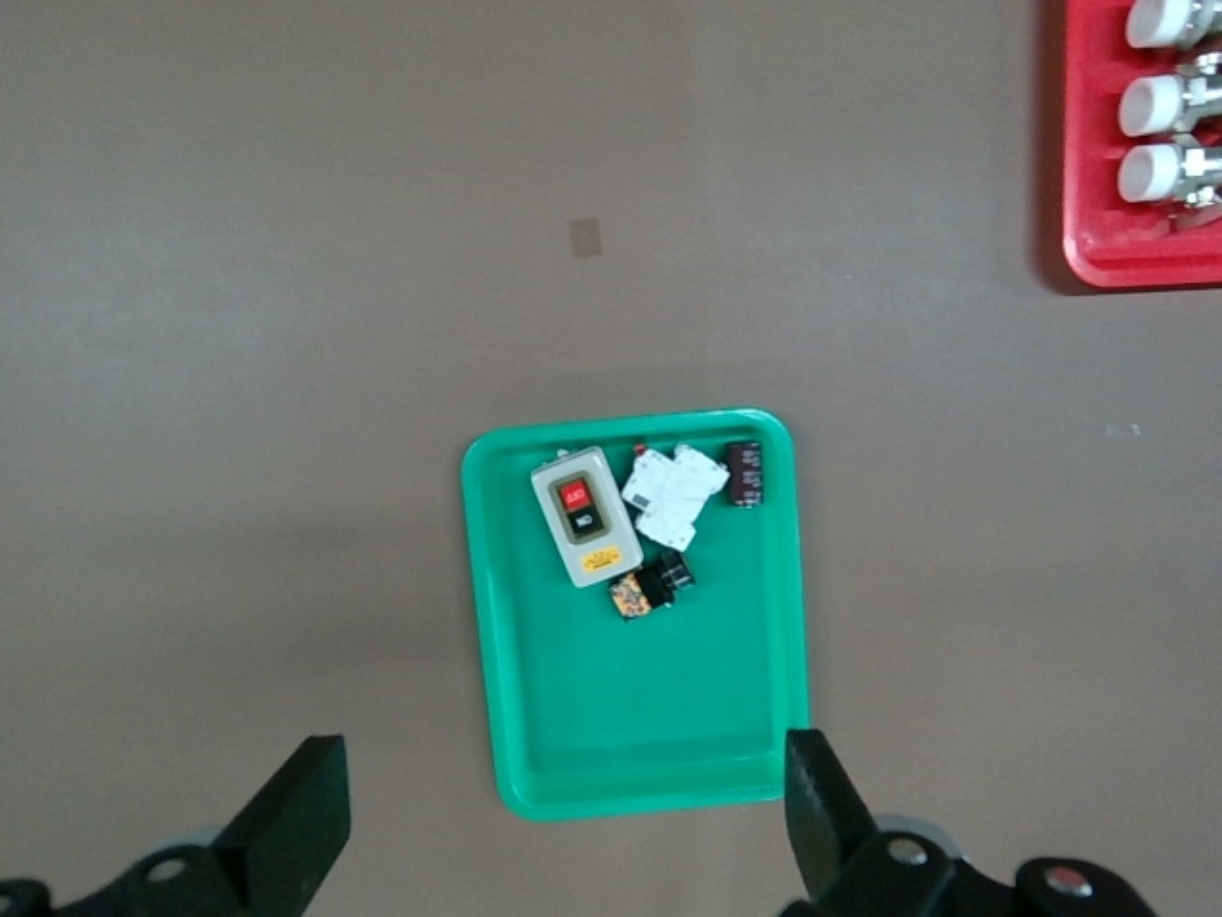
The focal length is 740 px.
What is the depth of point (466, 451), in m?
0.582
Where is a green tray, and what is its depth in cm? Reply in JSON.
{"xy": [669, 707], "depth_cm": 63.7}
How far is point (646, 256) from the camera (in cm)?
59.0
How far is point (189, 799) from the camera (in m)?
0.642
